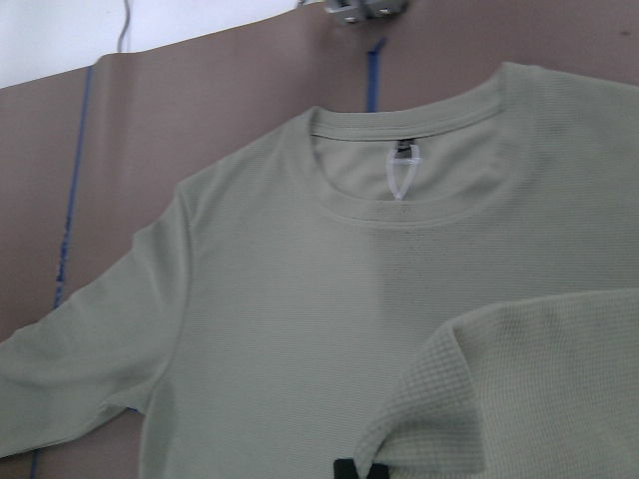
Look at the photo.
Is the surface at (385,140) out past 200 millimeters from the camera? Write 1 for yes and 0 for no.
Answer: 1
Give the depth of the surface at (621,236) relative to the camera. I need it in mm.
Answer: Around 297 millimeters.
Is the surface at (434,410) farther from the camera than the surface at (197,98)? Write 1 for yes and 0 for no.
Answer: 0
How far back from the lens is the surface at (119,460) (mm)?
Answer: Around 470 millimeters.
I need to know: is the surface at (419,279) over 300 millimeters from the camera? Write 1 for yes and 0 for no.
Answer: 1
